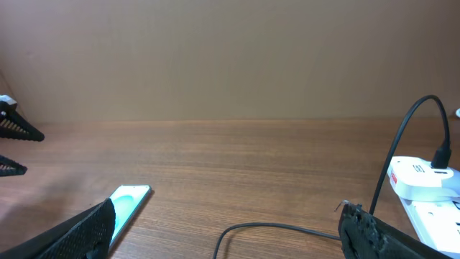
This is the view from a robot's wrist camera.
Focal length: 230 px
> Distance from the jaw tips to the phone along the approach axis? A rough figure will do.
Along where the gripper points, the separation between its tips and the phone is 0.24 m.
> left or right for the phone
Horizontally, the phone is offset from the gripper to the left.
